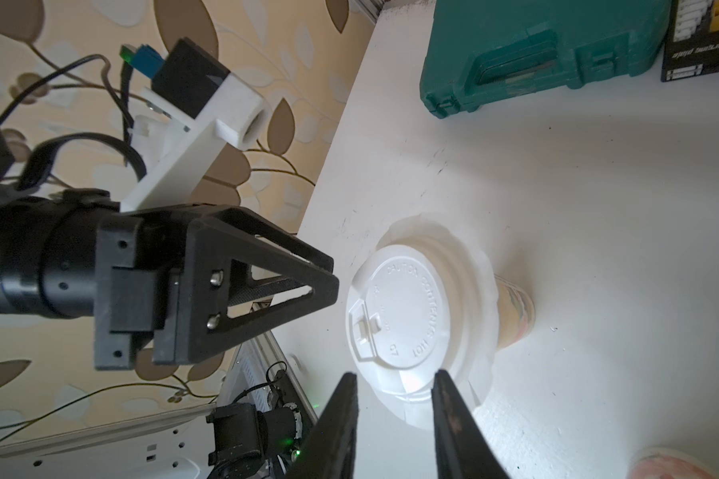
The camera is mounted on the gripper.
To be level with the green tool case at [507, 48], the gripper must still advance 30 centimetres.
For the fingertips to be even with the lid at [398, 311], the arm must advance 8 centimetres.
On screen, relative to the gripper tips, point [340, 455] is lower.
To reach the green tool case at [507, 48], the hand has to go right.
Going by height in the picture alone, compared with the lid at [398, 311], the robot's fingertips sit lower.
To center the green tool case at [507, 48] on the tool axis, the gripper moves 13 centimetres to the right and 13 centimetres up.
